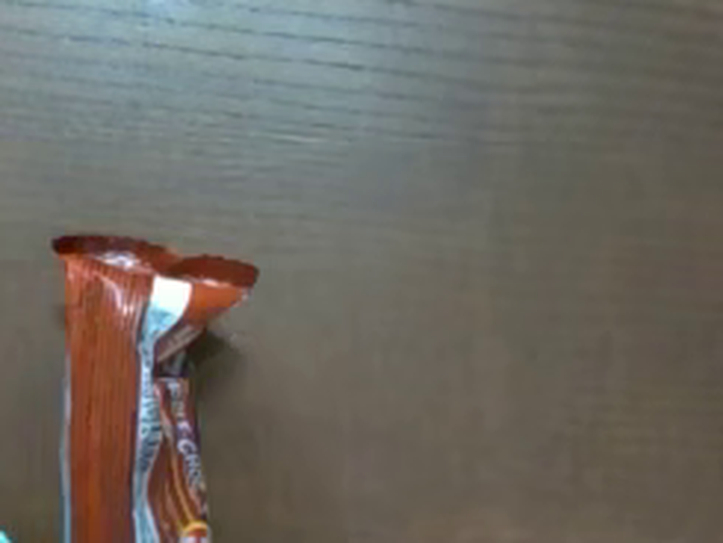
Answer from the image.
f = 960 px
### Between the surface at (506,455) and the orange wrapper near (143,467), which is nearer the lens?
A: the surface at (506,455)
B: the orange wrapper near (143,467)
B

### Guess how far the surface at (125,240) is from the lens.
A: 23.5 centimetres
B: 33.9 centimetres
A

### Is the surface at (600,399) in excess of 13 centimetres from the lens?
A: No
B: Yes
B

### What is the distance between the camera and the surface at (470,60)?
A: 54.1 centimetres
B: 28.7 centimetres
B

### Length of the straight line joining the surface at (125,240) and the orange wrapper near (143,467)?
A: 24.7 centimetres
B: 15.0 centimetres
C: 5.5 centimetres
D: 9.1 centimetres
C

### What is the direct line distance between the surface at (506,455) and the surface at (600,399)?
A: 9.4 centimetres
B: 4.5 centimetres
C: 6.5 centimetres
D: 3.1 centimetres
D

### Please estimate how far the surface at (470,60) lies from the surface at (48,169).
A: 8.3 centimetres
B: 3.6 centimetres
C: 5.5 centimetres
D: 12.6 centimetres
D

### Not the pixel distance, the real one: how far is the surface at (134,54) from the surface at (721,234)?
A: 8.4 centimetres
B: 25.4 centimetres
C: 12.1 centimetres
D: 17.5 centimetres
D

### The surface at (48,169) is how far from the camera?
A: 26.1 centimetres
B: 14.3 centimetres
A

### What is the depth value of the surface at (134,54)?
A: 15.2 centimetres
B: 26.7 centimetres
B

